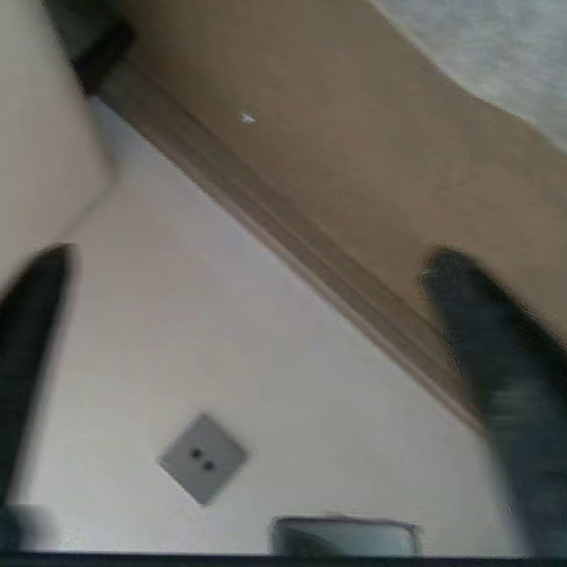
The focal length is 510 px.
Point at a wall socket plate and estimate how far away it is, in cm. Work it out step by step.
Position in the image: (204, 457)
Opposite edges: (180, 484), (226, 433)
Apparent span = sqrt((226 - 180)**2 + (484 - 433)**2) = 69 px
Real span ~ 9.1 cm
Distance from the camera = focal length * real span / apparent span = 510 * 9.1 / 69 = 67.3 cm
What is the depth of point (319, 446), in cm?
68.3
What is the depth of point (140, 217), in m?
0.737
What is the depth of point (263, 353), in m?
0.703
